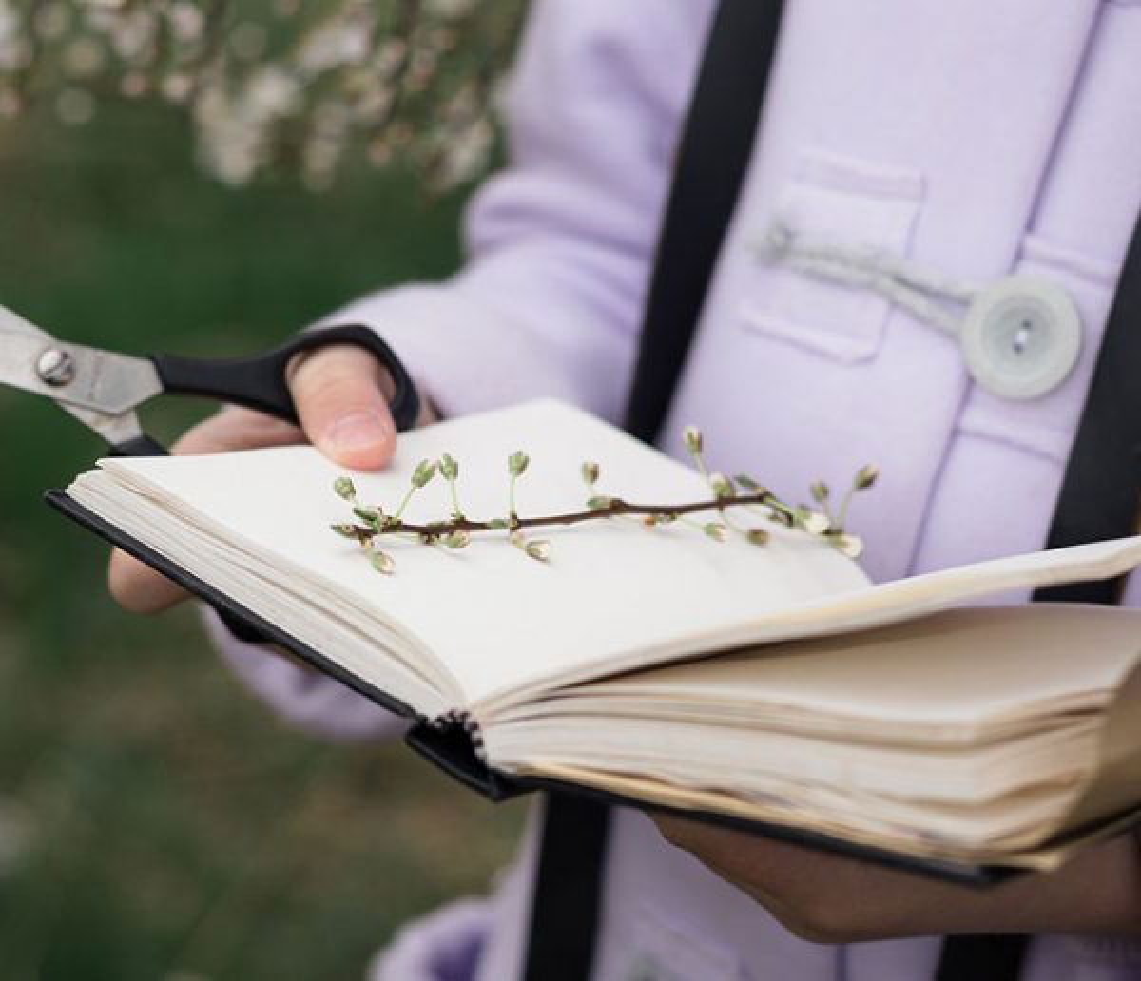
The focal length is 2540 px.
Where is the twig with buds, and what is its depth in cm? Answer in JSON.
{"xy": [596, 510], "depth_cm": 67.9}
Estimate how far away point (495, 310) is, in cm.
84.0
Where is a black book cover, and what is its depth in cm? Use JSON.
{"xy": [463, 740], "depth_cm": 61.1}
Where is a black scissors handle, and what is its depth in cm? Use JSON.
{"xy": [270, 379], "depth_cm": 72.2}
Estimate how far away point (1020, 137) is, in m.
0.694
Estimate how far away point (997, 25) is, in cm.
70.5
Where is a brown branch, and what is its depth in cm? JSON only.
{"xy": [563, 518], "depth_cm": 67.3}
